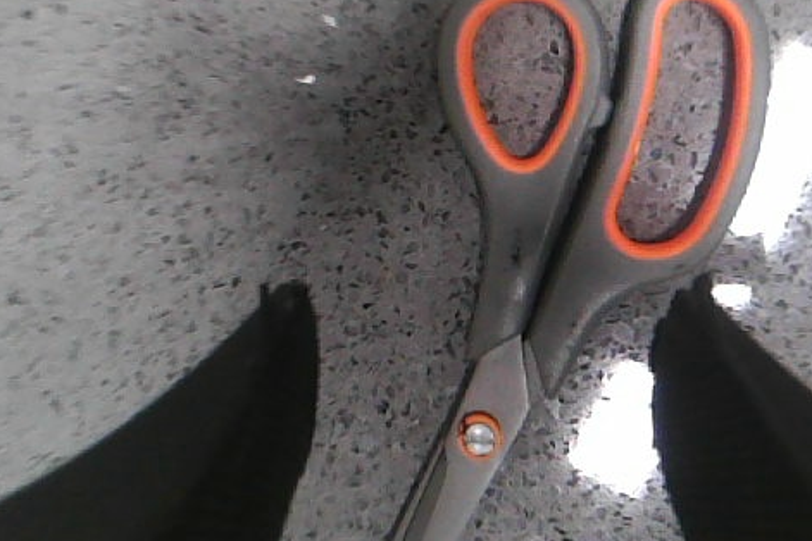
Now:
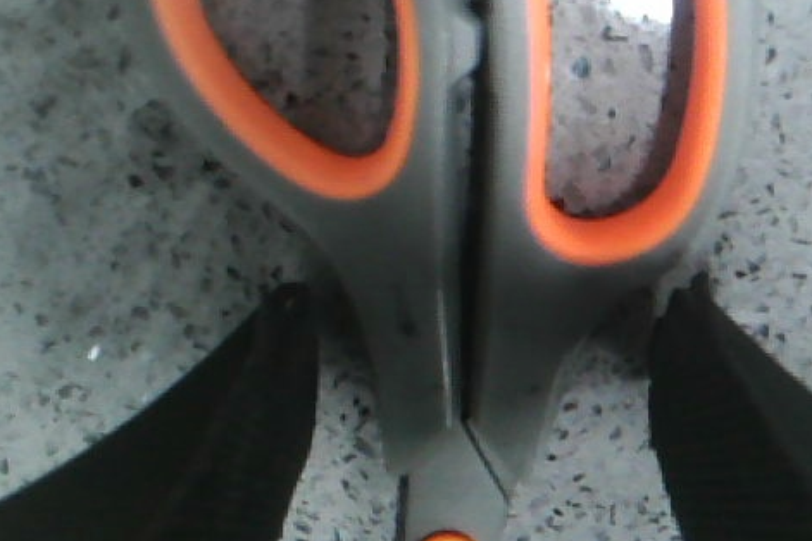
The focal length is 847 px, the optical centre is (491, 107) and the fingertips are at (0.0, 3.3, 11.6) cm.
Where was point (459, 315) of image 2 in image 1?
[545, 265]
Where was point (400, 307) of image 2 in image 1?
[516, 243]
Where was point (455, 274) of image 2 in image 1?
[552, 243]
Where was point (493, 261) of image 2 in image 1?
[575, 236]
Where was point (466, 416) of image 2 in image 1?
[525, 334]
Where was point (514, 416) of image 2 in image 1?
[555, 340]
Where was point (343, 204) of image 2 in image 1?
[505, 174]
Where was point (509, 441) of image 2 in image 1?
[546, 357]
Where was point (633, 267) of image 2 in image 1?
[653, 267]
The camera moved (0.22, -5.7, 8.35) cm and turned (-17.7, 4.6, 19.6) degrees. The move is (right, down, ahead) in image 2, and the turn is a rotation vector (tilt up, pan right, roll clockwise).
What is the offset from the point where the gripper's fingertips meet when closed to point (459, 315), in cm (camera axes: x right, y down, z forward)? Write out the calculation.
Match in image 1: (545, 265)
Lens distortion: small
With the camera's turn undone = (545, 265) rotated by (17.7, -4.6, -19.6) degrees = (482, -10)
Shift in y = -10 − 315 = -325 px
Pixels from centre = -10 − 107 = -117 px
Depth = (focal length × move down − pixels from centre × move ahead) ÷ shift = (847 × (-5.7) − (-117) × 8.35) ÷ (-325) = (-4827.9 − (-976.95)) ÷ (-325) = -3850.95 ÷ (-325) = 11.8 cm
Right of the camera = (x − centre x) × depth ÷ focal length = (459 − 491) × 11.8 ÷ 847 = -0.4 cm
Down from the camera = (y − centre y) × depth ÷ focal length = (315 − 107) × 11.8 ÷ 847 = 2.9 cm
From the fingertips = (right, down, depth) − fingertips = (-0.4, 2.9, 11.8) − (0.0, 3.3, 11.6) = (-0.4, -0.4, 0.2) cm
Between the fingers? yes
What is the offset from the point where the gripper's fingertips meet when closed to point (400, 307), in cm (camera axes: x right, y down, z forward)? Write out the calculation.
Match in image 1: (516, 243)
Lens distortion: small
With the camera's turn undone = (516, 243) rotated by (17.7, -4.6, -19.6) degrees = (448, -20)
Shift in y = -20 − 307 = -327 px
Pixels from centre = -20 − 107 = -127 px
Depth = (focal length × move down − pixels from centre × move ahead) ÷ shift = (847 × (-5.7) − (-127) × 8.35) ÷ (-327) = (-4827.9 − (-1060.45)) ÷ (-327) = -3767.45 ÷ (-327) = 11.5 cm
Right of the camera = (x − centre x) × depth ÷ focal length = (400 − 491) × 11.5 ÷ 847 = -1.2 cm
Down from the camera = (y − centre y) × depth ÷ focal length = (307 − 107) × 11.5 ÷ 847 = 2.7 cm
From the fingertips = (right, down, depth) − fingertips = (-1.2, 2.7, 11.5) − (0.0, 3.3, 11.6) = (-1.2, -0.6, -0.1) cm
Between the fingers? yes
